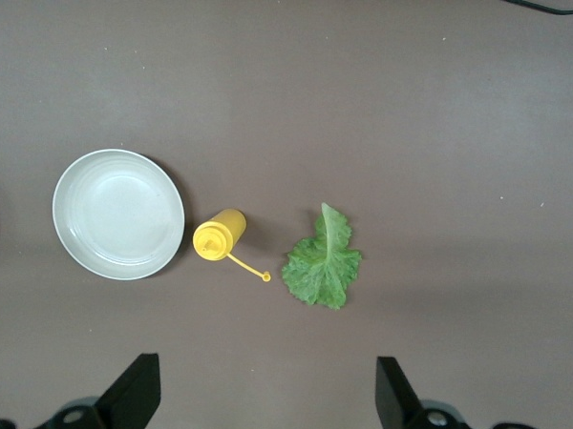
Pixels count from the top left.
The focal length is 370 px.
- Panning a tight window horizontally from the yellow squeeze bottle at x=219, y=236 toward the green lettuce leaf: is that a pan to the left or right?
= right
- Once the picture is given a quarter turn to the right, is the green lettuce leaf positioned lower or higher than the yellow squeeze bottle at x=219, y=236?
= lower
